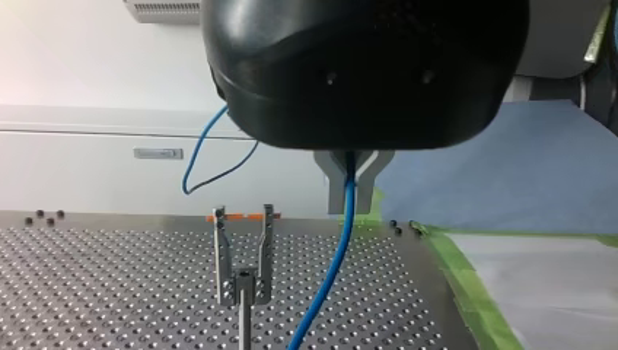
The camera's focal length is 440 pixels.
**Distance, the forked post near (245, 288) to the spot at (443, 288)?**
about 31.1 centimeters

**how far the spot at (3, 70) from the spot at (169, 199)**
about 62.1 centimeters

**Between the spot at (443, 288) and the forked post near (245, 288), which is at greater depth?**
the spot at (443, 288)

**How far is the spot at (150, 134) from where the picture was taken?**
about 109.0 centimeters

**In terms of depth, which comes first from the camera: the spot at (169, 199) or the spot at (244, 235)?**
the spot at (244, 235)

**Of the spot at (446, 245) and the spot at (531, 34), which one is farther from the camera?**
the spot at (531, 34)

